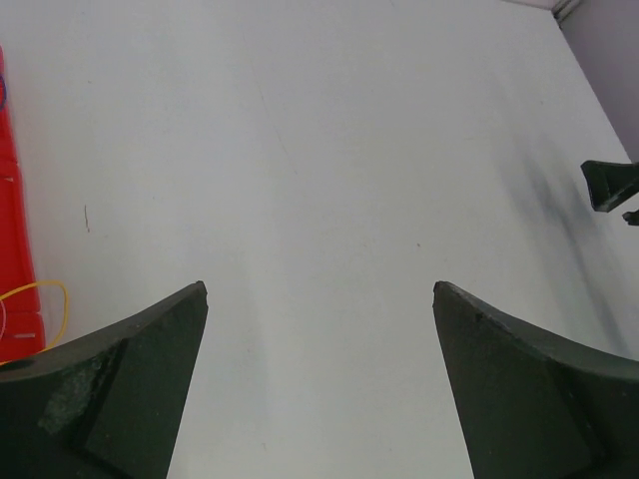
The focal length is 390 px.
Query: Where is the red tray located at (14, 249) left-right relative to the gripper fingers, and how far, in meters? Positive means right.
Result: -0.215
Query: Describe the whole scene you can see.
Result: Two dark gripper fingers are open above a mostly bare, pale grey-white surface. Part of a red container with a thin yellow, cord-like loop shows at the left edge. A small dark object pokes in from the right edge.
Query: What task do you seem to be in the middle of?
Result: Unclear; the gripper is open and empty over a table
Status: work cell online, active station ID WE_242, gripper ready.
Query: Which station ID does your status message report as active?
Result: The active station ID is WE_242.
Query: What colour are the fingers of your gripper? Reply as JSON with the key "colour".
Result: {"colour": "black"}
